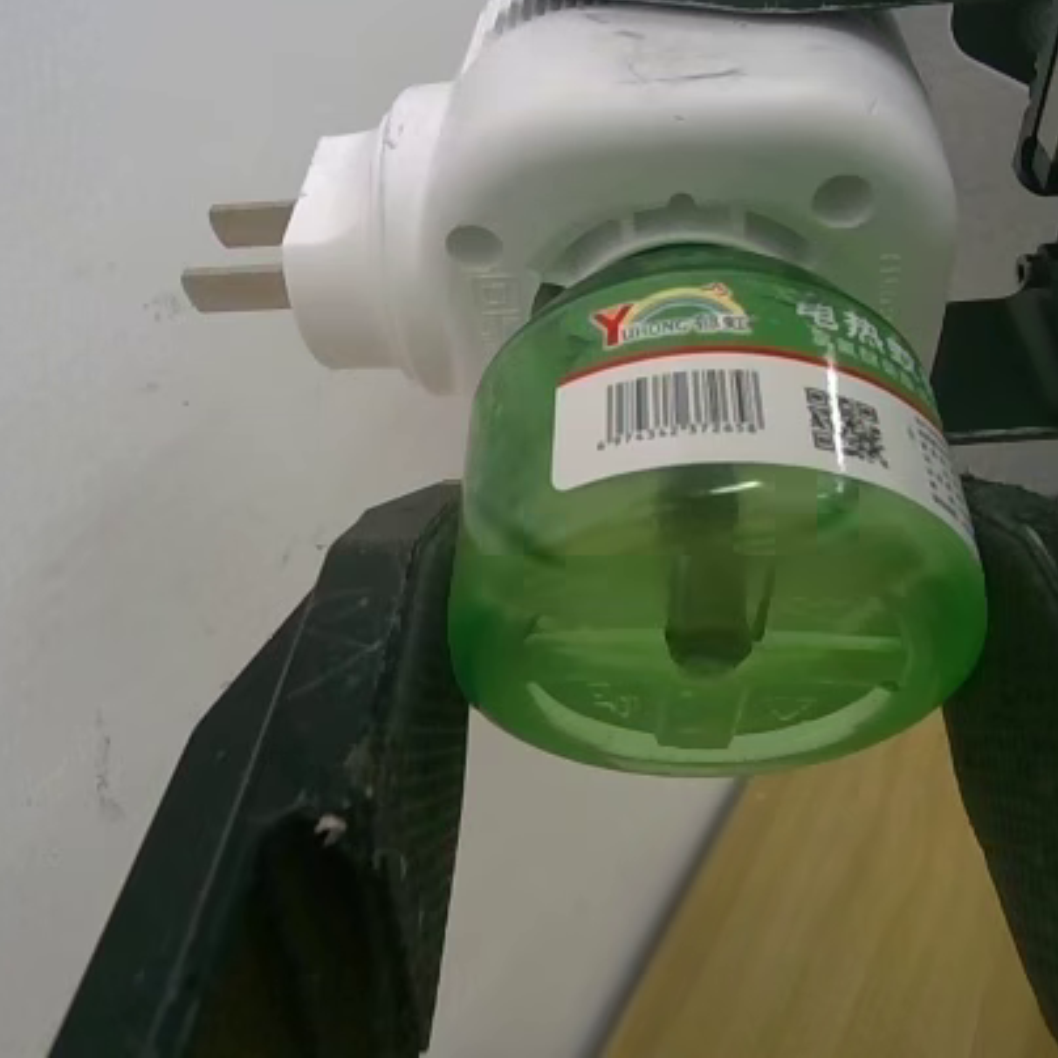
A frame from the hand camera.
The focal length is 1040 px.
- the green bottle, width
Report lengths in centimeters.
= 3.6
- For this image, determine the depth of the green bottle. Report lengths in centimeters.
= 6.9
